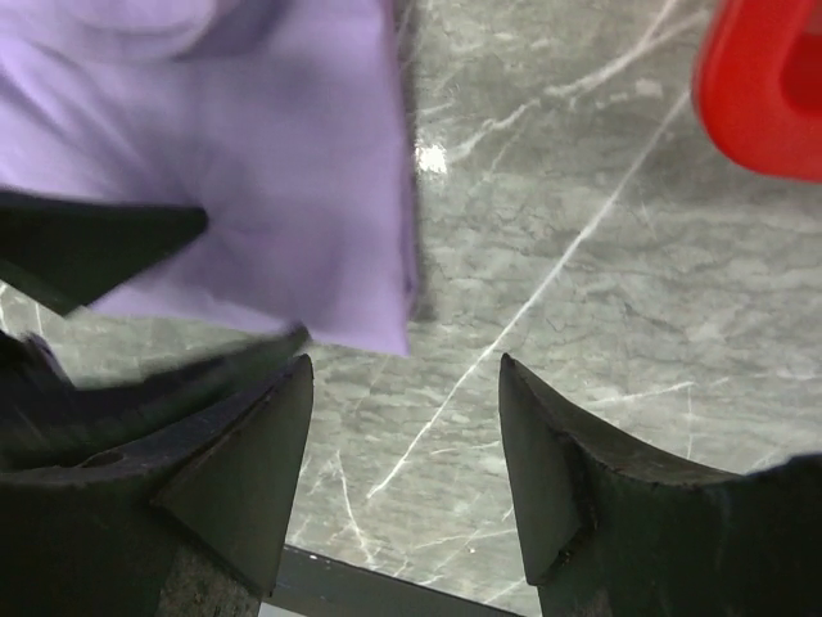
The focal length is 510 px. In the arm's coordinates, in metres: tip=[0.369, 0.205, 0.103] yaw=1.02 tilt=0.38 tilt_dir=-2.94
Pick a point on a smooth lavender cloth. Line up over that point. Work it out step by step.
Smooth lavender cloth: pixel (249, 109)
Where the gripper would land: (465, 237)
Gap right in the picture ≈ -0.092 m
Gap up in the picture ≈ 0.049 m
Picture right, in the arm's axes = (cos(yaw), sin(yaw)) = (cos(1.02), sin(1.02)) = (0.523, 0.852)
Picture up, in the arm's axes = (-sin(yaw), cos(yaw)) = (-0.852, 0.523)
Move = gap right · picture right + gap up · picture up = -0.092 · (0.523, 0.852) + 0.049 · (-0.852, 0.523) = (-0.090, -0.053) m
New position = tip + move = (0.369, 0.205) + (-0.090, -0.053) = (0.279, 0.152) m
Length of the move = √((-0.090)² + (-0.053)²) = 0.104 m
Lined up to begin with (within 0.02 m)? 0.104 ≥ 0.02, so no
